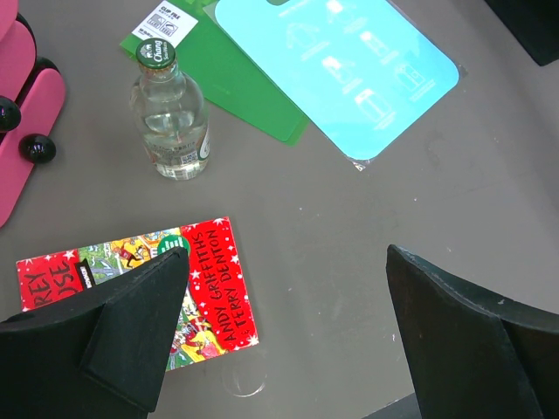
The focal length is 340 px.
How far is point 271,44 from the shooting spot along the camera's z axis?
1.517 feet

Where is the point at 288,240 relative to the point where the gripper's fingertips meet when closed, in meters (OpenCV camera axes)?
(0.004, 0.015, 0.234)

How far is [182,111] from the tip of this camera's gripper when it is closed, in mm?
187

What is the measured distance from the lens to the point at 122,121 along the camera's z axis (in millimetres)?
395

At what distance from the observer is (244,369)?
0.334m

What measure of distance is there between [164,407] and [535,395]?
33.2cm

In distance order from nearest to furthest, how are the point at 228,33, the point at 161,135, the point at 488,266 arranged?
the point at 161,135
the point at 488,266
the point at 228,33

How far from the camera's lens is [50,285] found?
31.0cm

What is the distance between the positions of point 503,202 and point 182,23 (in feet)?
1.591

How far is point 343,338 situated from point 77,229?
11.83 inches

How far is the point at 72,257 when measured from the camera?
31.8 cm

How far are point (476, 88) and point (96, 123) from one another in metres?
0.523

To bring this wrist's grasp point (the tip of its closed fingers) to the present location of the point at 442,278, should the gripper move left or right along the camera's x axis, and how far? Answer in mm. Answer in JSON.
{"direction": "right", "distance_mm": 46}

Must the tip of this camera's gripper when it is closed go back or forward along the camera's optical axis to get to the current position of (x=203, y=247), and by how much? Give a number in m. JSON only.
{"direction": "forward", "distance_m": 0.195}

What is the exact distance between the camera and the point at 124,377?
9.3cm

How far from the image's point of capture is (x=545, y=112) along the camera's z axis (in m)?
0.513

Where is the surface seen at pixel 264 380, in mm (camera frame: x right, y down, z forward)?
(-19, 168, 334)

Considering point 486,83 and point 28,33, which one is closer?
point 28,33

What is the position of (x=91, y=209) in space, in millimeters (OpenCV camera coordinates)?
(-204, -1, 359)

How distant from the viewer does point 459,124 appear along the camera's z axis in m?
0.477

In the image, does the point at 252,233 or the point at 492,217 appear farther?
the point at 492,217

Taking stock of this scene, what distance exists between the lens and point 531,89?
20.64 inches

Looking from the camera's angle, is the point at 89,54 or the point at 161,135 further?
the point at 89,54

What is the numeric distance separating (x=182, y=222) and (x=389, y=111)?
1.011 feet

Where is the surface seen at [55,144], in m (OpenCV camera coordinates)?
(-0.253, -0.073, 0.374)

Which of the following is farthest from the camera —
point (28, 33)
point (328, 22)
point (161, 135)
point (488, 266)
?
point (328, 22)

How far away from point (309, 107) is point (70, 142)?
28.5 cm
